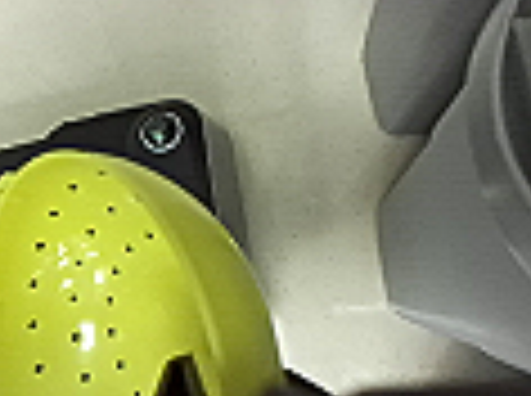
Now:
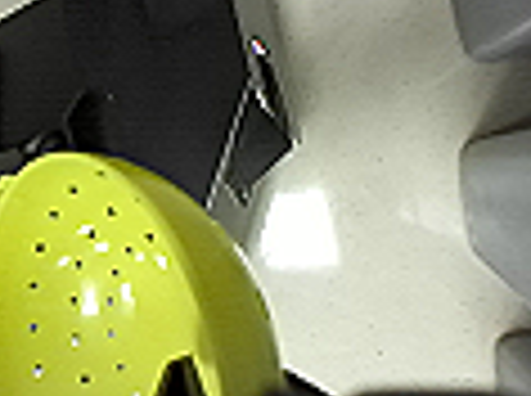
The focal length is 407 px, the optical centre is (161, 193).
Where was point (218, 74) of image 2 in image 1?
hidden
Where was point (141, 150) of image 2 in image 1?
hidden
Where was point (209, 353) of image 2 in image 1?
moved
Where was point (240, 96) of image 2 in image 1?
hidden
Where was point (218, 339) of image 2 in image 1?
moved
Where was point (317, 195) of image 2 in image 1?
hidden
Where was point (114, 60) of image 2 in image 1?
hidden
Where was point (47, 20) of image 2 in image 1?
hidden
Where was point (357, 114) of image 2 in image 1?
[319, 302]
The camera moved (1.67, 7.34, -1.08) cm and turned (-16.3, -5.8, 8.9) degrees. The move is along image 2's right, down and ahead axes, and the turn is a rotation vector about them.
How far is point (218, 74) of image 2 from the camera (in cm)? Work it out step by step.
In image 1: hidden, so can't triangulate
Estimated depth: about 45.5 cm
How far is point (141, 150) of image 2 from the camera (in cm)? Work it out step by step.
In image 1: hidden, so can't triangulate
Estimated depth: about 49.0 cm
